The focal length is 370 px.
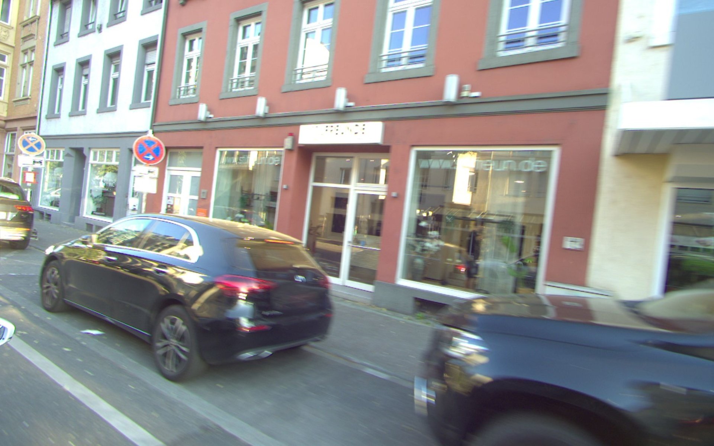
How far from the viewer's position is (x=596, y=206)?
527 cm

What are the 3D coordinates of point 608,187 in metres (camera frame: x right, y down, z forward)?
(3.56, -0.63, 5.24)

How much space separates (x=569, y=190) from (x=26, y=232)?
11322 mm

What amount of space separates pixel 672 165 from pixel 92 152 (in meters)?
16.9

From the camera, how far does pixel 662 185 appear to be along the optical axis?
4923 millimetres

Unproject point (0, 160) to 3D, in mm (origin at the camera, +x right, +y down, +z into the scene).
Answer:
(-18567, -3647, 19044)

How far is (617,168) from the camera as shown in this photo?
5.18 metres

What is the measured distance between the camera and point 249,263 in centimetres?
351

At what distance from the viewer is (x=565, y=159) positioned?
5531mm

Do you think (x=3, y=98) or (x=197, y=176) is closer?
(x=197, y=176)

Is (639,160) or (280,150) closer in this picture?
(639,160)

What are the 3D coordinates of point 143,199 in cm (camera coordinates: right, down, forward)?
(-681, -101, 1163)

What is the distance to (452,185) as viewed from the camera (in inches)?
425

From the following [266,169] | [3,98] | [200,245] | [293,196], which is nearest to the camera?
[200,245]

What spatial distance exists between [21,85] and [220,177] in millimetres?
16325

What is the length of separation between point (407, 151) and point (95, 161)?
13.0 metres

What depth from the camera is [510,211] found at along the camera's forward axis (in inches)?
268

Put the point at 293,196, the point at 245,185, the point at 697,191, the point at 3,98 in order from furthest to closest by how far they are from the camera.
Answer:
the point at 3,98
the point at 245,185
the point at 293,196
the point at 697,191

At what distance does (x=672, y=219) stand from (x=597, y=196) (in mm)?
890

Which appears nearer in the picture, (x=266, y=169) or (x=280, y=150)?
(x=280, y=150)

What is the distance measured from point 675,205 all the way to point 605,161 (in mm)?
1003

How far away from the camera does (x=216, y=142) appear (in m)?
9.88

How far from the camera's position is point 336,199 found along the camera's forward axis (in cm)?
1330
